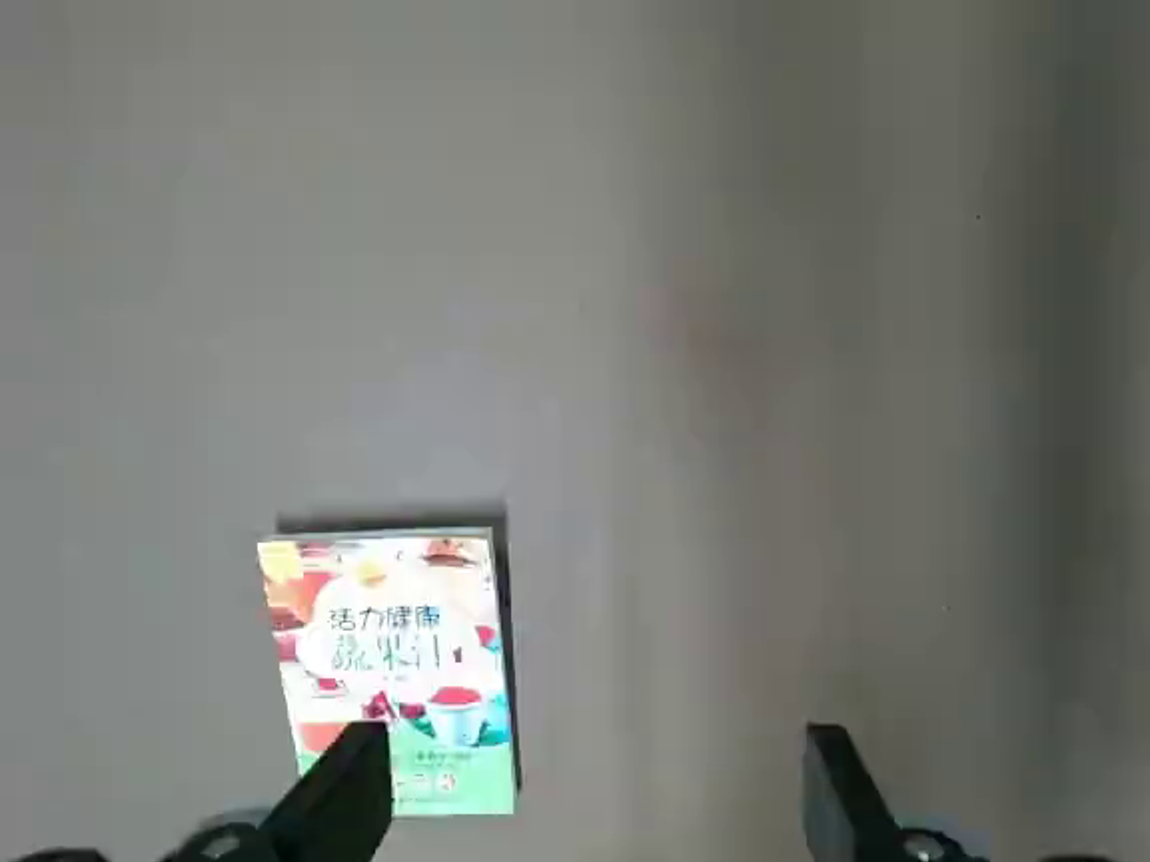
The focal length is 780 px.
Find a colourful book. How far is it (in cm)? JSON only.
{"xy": [388, 669], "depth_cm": 59.4}
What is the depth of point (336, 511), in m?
0.587
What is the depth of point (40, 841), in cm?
62.4
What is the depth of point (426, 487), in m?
0.587
